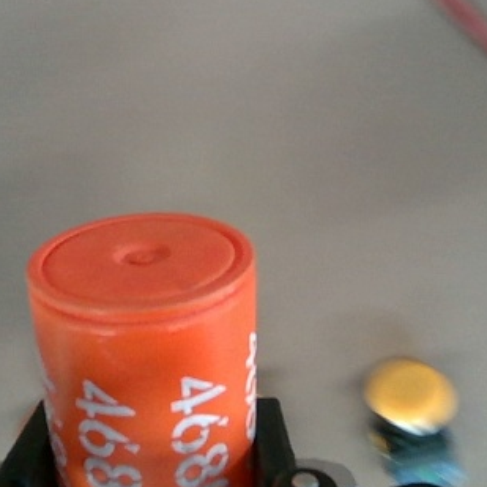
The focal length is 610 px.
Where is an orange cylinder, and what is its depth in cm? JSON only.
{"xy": [142, 298], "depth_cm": 10.7}
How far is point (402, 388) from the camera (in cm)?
31.4
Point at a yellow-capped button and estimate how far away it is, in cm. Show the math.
Position in the image: (408, 393)
Endpoints: (396, 426), (427, 365)
Span in pixels = √((427 − 396)² + (426 − 365)²) = 68 px
Real span ≈ 3.6 cm
Depth = focal length × real span ÷ span in pixels = 610 × 3.6 ÷ 68 = 32.3 cm
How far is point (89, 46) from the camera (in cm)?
24.2
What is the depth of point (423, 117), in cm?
26.5
